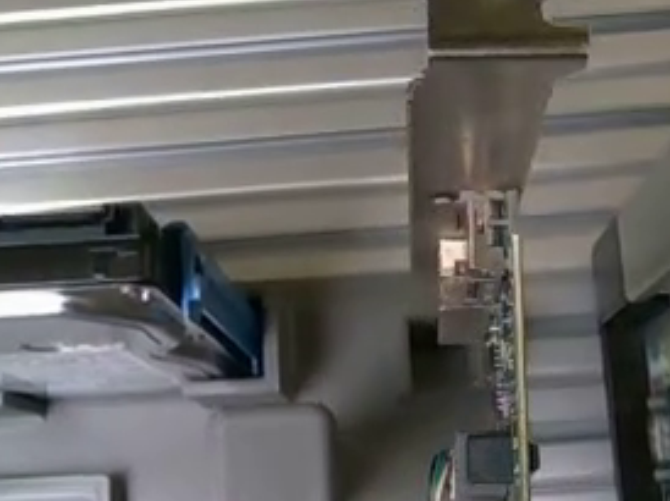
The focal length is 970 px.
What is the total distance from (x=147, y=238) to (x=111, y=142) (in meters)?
0.185

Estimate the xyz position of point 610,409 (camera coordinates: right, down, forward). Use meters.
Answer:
(0.100, 0.057, 0.339)

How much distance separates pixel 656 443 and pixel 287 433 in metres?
0.164

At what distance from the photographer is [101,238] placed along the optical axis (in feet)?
0.717

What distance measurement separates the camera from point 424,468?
0.346 metres

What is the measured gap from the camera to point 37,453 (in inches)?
13.89

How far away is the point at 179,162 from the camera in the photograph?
1.285 feet

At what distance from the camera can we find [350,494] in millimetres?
345

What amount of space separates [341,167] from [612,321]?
121mm

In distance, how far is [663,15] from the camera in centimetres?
39.1

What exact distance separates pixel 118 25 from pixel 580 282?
211 millimetres

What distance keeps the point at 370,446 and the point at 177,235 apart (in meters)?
0.143

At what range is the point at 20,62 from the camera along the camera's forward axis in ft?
1.338

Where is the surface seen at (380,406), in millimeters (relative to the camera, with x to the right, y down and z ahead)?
(17, 58, 353)

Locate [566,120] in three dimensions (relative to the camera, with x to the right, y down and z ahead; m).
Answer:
(0.091, -0.050, 0.382)

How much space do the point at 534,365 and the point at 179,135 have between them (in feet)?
0.544

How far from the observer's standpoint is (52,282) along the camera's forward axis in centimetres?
21.7

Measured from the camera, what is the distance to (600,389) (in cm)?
35.3
